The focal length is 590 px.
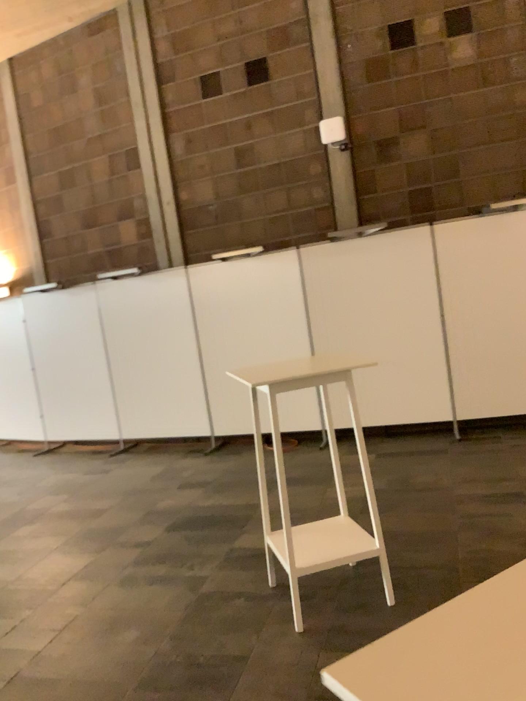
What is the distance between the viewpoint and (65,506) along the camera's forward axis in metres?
4.84

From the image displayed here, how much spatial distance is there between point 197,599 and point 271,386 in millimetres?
1212

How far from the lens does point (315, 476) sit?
180 inches

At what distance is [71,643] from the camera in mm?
2850

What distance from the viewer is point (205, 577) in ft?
10.8

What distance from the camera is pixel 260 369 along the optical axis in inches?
117

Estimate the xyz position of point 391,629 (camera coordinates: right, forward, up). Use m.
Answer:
(0.56, 2.56, -1.25)

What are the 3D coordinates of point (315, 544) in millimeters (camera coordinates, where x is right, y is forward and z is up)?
(262, 2889, -992)

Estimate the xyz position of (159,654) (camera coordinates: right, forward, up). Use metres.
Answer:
(-0.46, 2.65, -1.40)

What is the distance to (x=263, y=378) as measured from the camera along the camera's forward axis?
2.91 meters

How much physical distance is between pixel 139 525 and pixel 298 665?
204cm

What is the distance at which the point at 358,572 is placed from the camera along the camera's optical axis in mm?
3129

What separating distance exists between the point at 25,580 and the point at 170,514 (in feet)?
3.55

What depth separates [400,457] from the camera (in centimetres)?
482

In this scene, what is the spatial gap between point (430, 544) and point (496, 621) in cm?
293

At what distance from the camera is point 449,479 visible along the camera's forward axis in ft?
14.0
